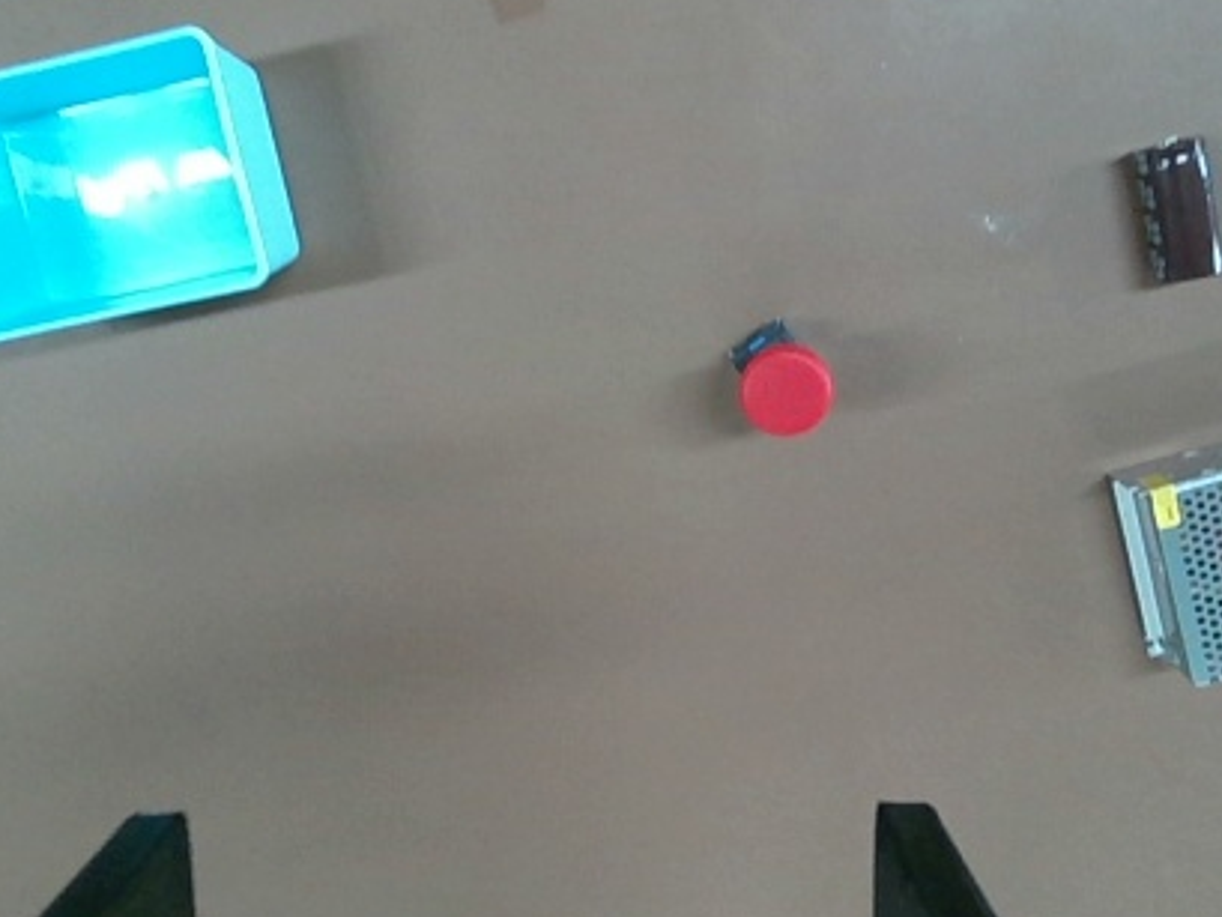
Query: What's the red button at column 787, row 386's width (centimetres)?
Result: 3.7
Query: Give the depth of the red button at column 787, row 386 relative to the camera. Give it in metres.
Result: 0.481
